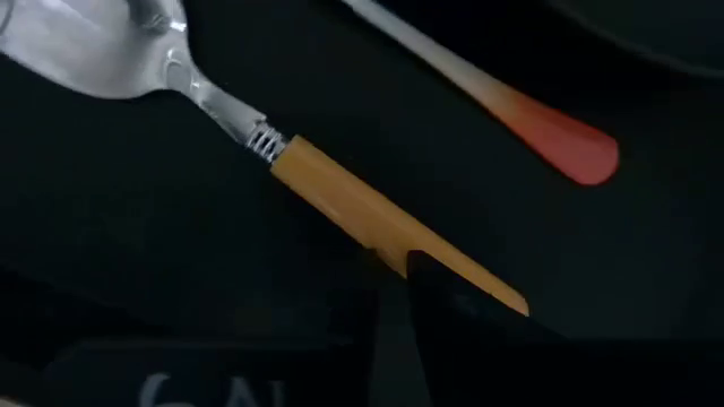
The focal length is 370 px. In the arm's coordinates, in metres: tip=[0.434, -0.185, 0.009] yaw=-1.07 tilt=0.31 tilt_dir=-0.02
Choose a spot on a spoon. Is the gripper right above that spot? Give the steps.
Spoon: pixel (106, 45)
Spot straight below the gripper: (398, 270)
Error right in the picture: about -0.081 m
Error up in the picture: about 0.064 m
Picture right, in the arm's axes = (cos(yaw), sin(yaw)) = (cos(-1.07), sin(-1.07)) = (0.480, -0.877)
Picture up, in the arm's axes = (-sin(yaw), cos(yaw)) = (0.877, 0.480)
Move = error right * picture right + error up * picture up = -0.081 * (0.480, -0.877) + 0.064 * (0.877, 0.480) = (0.017, 0.102) m
Target = tip + move = (0.434, -0.185) + (0.017, 0.102) = (0.451, -0.083) m
Distance to move = sqrt(0.017^2 + 0.102^2) = 0.103 m
Lined up (within 0.02 m)? 0.103 >= 0.02, so no
